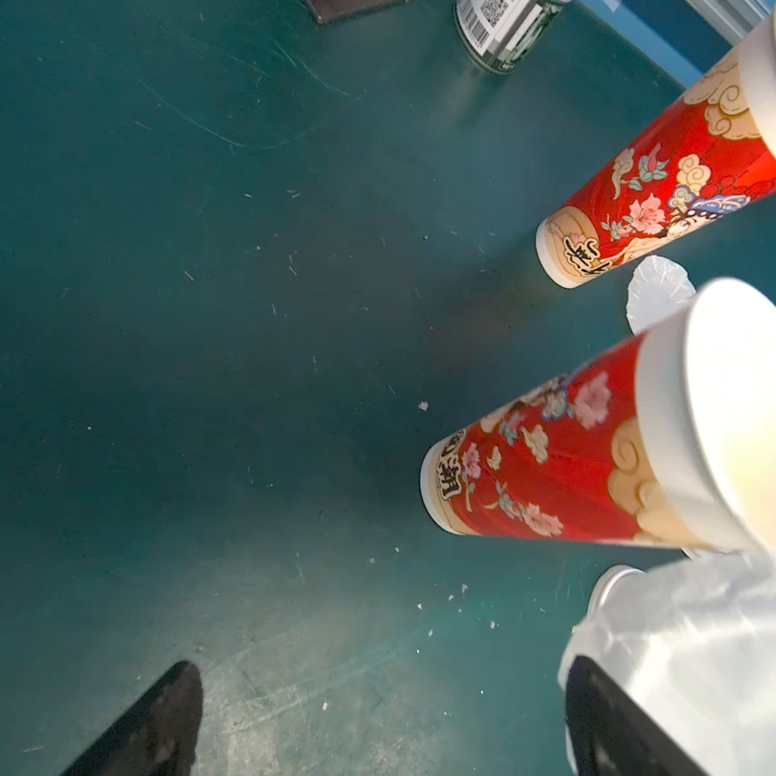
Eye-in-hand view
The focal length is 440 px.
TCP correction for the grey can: 94 mm right / 191 mm up.
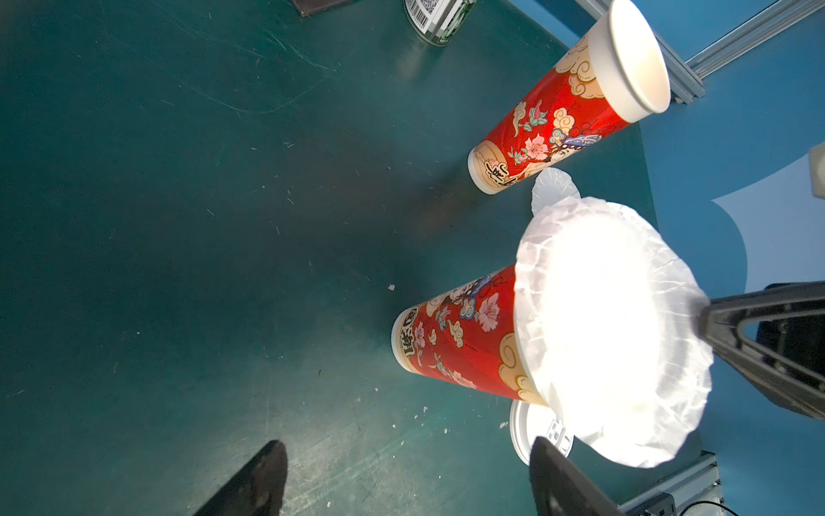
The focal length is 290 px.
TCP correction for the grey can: 34 mm right / 188 mm up.
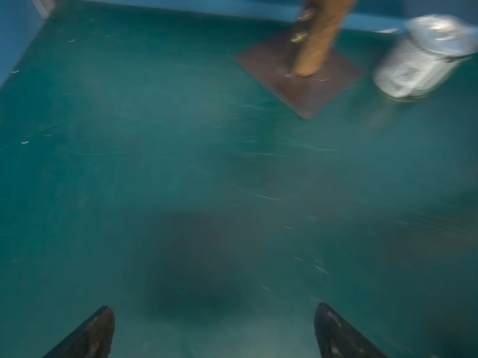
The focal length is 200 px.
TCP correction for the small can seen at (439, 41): 255 mm right / 125 mm up.
